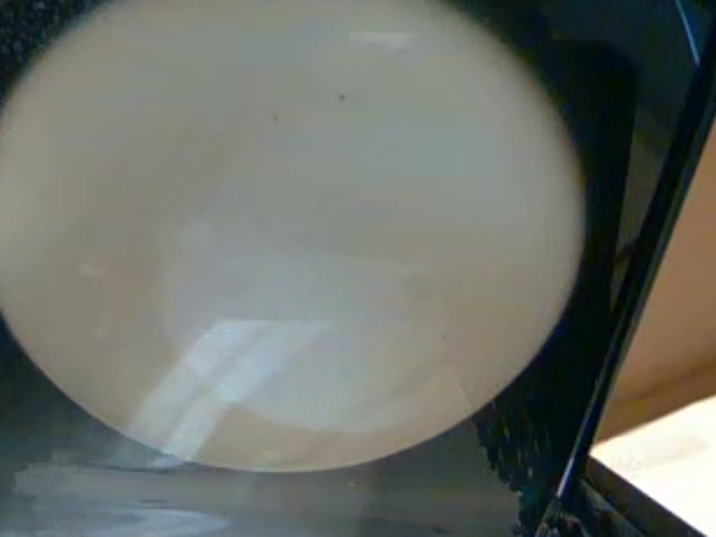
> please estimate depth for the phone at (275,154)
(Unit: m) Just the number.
0.066
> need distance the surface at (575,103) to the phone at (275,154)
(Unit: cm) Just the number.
2.6
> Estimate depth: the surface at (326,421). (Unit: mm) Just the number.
83
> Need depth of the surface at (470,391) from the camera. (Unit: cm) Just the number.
8.2
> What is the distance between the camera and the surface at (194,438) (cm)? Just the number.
8.4
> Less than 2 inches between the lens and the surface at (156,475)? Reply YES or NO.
NO
